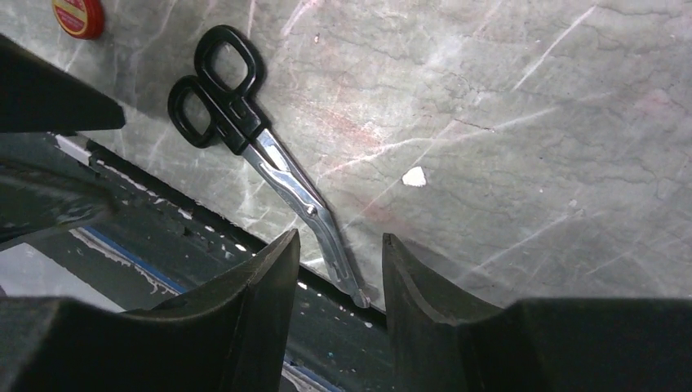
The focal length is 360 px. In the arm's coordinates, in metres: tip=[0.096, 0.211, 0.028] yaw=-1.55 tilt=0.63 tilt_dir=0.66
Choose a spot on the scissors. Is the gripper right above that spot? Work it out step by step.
Scissors: pixel (246, 132)
Where the gripper would land: (357, 219)
Gap right in the image ≈ -0.053 m
Gap up in the image ≈ 0.038 m
Image right, in the arm's axes = (cos(yaw), sin(yaw)) = (cos(-1.55), sin(-1.55)) = (0.021, -1.000)
Image up, in the arm's axes = (-sin(yaw), cos(yaw)) = (1.000, 0.021)
Move = gap right × image right + gap up × image up = -0.053 × (0.021, -1.000) + 0.038 × (1.000, 0.021) = (0.037, 0.054) m
New position = tip + move = (0.096, 0.211) + (0.037, 0.054) = (0.133, 0.265) m
Distance to move = √(0.037² + 0.054²) = 0.065 m
Lined up (within 0.02 m)? 0.065 ≥ 0.02, so no
